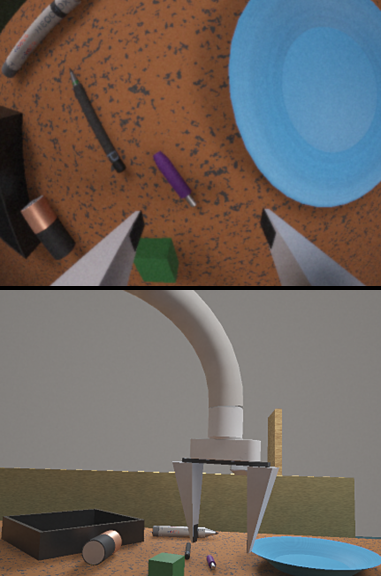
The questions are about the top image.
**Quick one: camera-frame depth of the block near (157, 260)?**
4.8 in

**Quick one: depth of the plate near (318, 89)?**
4.0 in

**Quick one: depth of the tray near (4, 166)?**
4.5 in

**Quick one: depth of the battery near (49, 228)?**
5.1 in

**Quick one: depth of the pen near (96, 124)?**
4.7 in

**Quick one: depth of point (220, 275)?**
6.1 in

